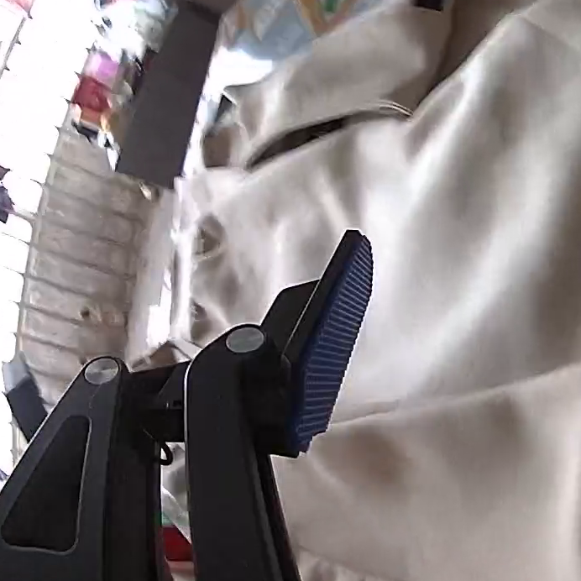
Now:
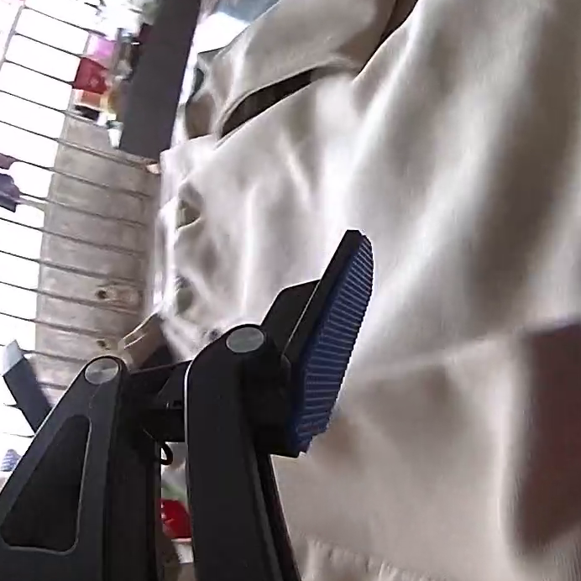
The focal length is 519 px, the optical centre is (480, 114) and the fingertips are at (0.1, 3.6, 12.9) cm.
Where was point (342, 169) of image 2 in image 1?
[391, 210]
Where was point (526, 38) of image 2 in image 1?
out of view
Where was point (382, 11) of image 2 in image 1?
[431, 59]
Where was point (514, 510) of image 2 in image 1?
out of view
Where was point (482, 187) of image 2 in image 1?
[546, 232]
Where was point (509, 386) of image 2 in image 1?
out of view
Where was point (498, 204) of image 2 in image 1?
[563, 247]
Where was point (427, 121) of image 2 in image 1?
[488, 169]
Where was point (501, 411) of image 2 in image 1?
[574, 439]
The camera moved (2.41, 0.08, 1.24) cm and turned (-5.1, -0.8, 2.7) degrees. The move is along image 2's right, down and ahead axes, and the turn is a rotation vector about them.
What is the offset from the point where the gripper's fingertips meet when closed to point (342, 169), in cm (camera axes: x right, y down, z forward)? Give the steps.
Match in image 1: (391, 210)
Lens distortion: small
Corrected for the turn = (391, 210) rotated by (5.1, 0.8, -2.7) degrees = (403, 167)
Shift in x = 403 - 342 = 61 px
Pixels from centre = 403 - 480 = -77 px
Depth = (focal length · move right - pixels from centre · move ahead) / shift = (519 · 2.41 - (-77) · 1.24) / 61 = (1250.79 - (-95.48)) / 61 = 1346.27 / 61 = 22.1 cm
Right of the camera = (x - centre x) · depth / focal length = (342 - 480) · 22.1 / 519 = -5.9 cm
Down from the camera = (y - centre y) · depth / focal length = (169 - 114) · 22.1 / 519 = 2.3 cm
From the fingertips = (right, down, depth) - fingertips = (-5.9, 2.3, 22.1) - (0.1, 3.6, 12.9) = (-6.0, -1.3, 9.2) cm
If I closed now, would that point be between the fingertips? no
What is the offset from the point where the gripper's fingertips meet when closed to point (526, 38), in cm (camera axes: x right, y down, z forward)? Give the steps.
Match in image 1: out of view, so can't triangulate
Depth by eye ≈ 15.9 cm
Right of the camera = (x - centre x) · depth / focal length = (526 - 480) · 15.9 / 519 = 1.4 cm
Down from the camera = (y - centre y) · depth / focal length = (38 - 114) · 15.9 / 519 = -2.3 cm
From the fingertips = (right, down, depth) - fingertips = (1.4, -2.3, 15.9) - (0.1, 3.6, 12.9) = (1.3, -5.9, 3.0) cm
If I closed now, would that point be between the fingertips? no
